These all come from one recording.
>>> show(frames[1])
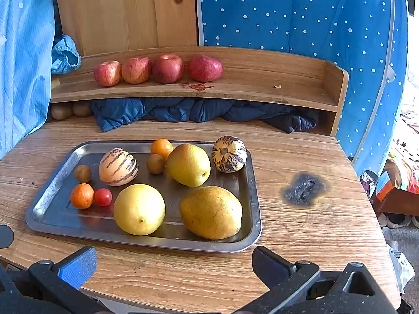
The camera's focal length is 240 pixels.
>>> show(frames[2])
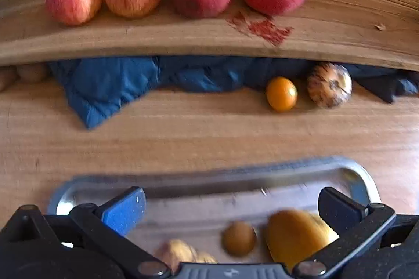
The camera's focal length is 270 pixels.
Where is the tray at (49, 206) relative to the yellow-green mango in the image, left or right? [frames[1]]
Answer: left
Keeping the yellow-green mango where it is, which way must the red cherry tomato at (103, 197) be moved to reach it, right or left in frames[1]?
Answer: right
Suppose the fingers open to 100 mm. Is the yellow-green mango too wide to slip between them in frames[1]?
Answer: Nope.
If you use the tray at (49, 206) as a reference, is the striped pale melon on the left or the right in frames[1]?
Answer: right
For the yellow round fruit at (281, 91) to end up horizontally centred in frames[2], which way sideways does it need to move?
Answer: left
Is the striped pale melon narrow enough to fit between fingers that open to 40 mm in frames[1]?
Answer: Nope.
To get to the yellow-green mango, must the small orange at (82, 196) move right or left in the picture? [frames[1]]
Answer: right
